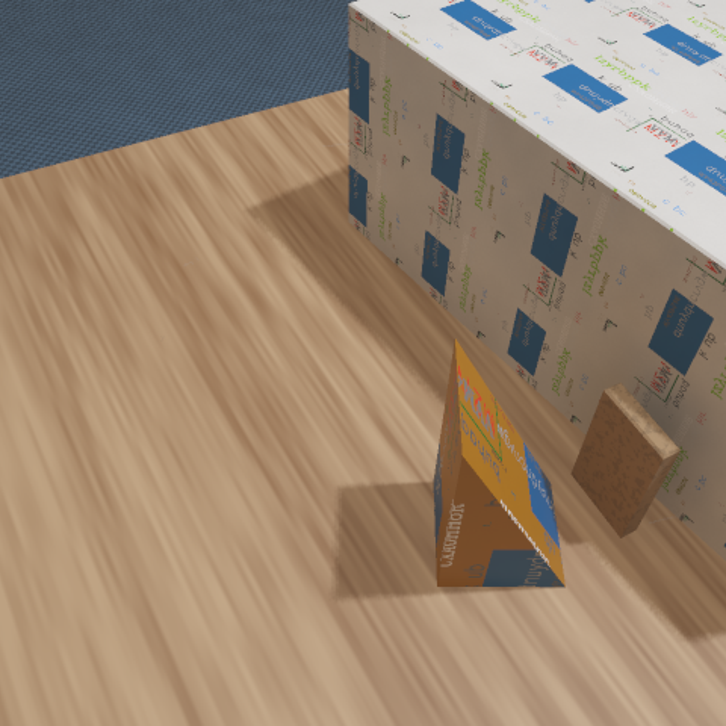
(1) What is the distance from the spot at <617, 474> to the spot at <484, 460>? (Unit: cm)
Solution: 6.6
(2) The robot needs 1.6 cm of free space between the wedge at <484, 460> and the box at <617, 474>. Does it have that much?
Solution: No.
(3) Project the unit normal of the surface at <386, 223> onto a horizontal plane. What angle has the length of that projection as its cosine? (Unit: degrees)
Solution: 0
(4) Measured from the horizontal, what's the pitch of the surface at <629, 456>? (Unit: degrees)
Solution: 90
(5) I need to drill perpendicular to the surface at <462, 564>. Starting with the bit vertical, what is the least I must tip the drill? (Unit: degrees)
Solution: 90
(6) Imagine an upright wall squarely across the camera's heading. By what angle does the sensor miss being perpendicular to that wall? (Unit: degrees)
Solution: 40
